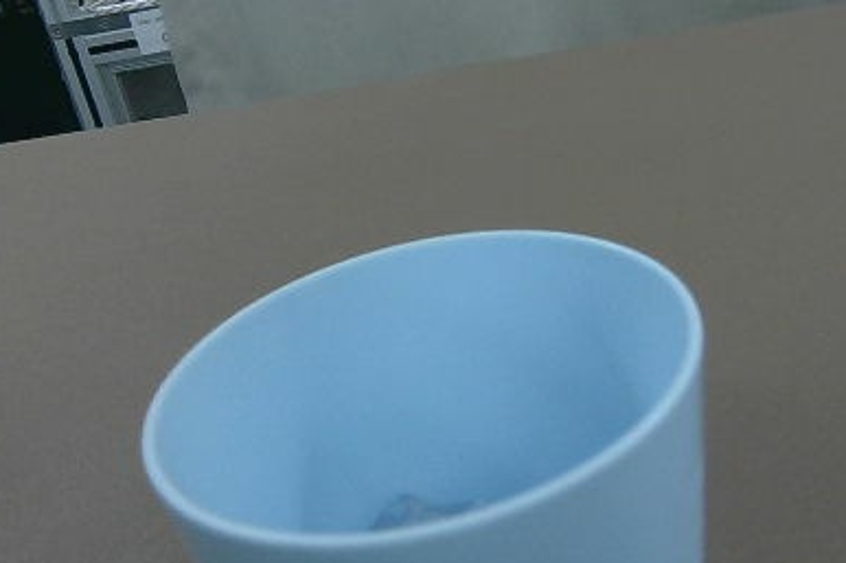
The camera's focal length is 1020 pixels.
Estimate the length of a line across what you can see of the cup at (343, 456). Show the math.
True size ≈ 7.4 cm
Edge pixels: (143, 456), (700, 456)
Size in the image = 700 - 143 = 557 px
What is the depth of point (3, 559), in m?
0.250
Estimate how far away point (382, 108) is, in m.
0.537
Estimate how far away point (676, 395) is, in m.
0.134
